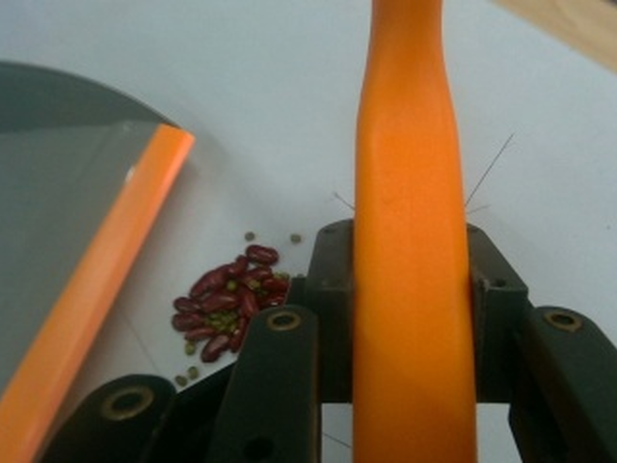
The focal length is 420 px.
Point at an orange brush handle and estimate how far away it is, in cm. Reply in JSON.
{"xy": [413, 400], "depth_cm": 7.4}
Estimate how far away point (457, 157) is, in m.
0.096
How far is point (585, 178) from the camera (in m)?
0.218
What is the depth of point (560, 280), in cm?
19.0
